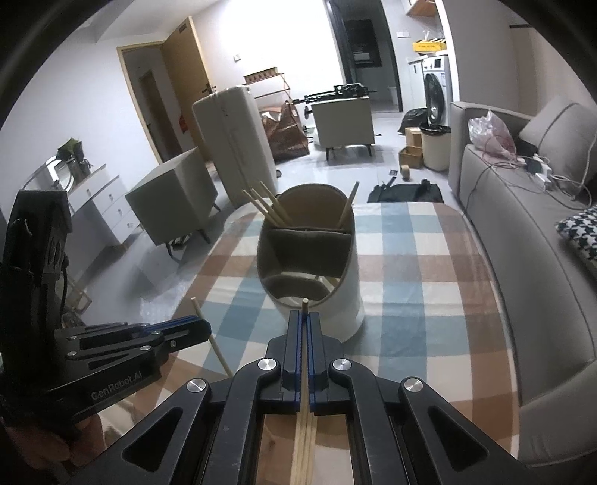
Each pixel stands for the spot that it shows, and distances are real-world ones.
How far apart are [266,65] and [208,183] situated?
195.4 cm

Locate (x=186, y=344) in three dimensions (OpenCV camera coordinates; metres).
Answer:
(-0.084, 0.060, 0.139)

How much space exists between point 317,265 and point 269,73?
261.7cm

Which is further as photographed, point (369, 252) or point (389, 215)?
point (389, 215)

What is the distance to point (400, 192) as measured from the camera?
101.4 centimetres

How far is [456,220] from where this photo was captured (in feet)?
1.348

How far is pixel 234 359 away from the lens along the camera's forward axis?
12.15 inches

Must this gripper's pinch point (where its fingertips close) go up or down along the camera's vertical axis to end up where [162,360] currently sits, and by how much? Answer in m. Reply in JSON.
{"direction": "down", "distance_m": 0.021}

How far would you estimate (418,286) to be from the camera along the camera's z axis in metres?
0.329

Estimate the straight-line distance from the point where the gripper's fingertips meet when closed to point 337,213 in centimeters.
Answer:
14.2

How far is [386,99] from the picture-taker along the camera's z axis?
3301 millimetres

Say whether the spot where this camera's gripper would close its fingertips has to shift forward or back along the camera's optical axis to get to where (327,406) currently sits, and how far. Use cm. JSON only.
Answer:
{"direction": "back", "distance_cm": 6.1}

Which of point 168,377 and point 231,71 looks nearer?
point 168,377

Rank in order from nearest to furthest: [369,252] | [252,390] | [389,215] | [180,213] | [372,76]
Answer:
[252,390]
[369,252]
[389,215]
[180,213]
[372,76]

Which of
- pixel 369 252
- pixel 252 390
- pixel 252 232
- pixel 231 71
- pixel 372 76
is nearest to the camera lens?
pixel 252 390

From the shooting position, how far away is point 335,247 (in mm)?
234

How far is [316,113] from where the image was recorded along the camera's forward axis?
4.708ft

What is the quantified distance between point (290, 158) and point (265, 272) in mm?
1893

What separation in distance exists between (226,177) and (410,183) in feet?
3.510

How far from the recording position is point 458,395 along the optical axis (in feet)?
0.642

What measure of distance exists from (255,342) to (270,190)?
110.7cm

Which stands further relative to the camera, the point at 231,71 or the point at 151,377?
the point at 231,71

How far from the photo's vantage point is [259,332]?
33.6 cm

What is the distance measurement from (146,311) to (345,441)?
1.096m

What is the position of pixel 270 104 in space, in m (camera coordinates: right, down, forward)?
(-0.387, -1.769, 2.171)

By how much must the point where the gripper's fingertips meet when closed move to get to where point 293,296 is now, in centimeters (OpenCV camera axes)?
(-1.3, 0.3, 11.4)

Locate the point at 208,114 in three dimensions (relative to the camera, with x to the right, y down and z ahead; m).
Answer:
(-0.489, -0.737, 0.928)
